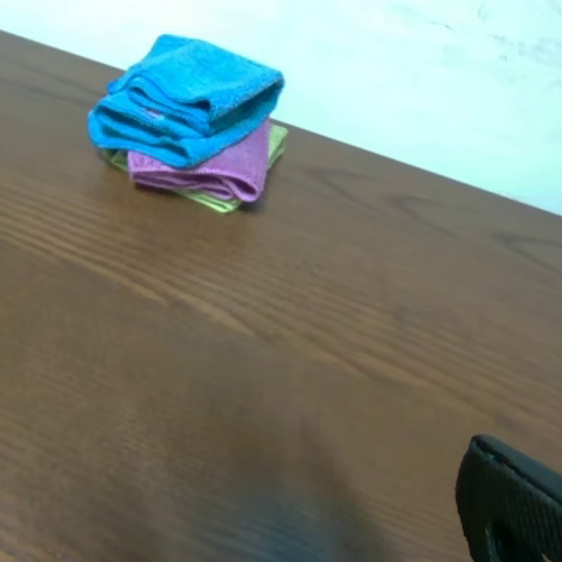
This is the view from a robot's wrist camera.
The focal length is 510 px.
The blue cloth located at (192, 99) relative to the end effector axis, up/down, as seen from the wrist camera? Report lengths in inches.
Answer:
up by 1.1
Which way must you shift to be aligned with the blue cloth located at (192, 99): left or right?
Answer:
left
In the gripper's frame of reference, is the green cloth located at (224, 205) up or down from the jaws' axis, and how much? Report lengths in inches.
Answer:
down by 2.2
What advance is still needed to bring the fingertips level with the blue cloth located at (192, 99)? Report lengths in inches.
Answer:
13.1
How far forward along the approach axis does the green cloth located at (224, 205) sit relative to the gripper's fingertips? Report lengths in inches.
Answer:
13.2
